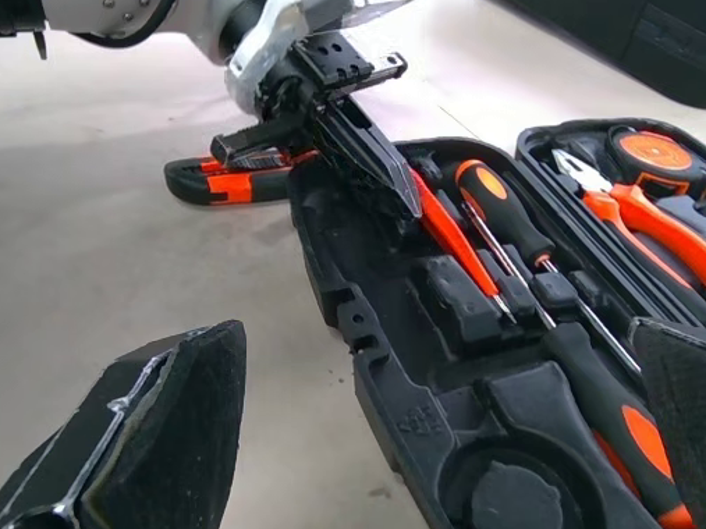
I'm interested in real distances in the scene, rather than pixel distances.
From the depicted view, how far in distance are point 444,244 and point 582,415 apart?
0.107 metres

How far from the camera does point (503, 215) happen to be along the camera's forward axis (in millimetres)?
295

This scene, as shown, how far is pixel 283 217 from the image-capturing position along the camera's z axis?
30.9 centimetres

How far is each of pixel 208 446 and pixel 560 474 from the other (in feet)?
0.529

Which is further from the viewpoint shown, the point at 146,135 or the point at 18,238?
the point at 146,135

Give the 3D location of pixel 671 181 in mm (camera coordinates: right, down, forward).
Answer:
(190, -49, 321)

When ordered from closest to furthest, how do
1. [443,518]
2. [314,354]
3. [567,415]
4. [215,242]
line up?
[443,518], [567,415], [314,354], [215,242]

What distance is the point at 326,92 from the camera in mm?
276

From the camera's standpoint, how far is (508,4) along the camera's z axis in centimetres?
58.4

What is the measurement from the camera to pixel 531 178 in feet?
1.014

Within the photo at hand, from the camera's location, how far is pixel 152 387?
0.229 ft

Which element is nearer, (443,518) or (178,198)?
(443,518)

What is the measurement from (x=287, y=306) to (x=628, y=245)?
0.176m

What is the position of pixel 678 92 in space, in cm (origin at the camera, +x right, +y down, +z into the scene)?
(27.2, -14.4, 45.0)

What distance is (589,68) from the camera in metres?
0.487

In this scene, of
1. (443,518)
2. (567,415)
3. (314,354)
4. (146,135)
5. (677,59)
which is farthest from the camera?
(677,59)

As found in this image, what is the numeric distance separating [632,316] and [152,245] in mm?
239

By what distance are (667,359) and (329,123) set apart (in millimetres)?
218

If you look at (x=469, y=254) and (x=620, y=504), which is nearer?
(x=620, y=504)

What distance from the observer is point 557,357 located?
0.232 meters

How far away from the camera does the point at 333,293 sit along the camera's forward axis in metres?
0.243

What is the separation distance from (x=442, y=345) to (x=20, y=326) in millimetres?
187

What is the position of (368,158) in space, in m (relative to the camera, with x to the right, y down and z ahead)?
(0.008, -0.052, 0.271)
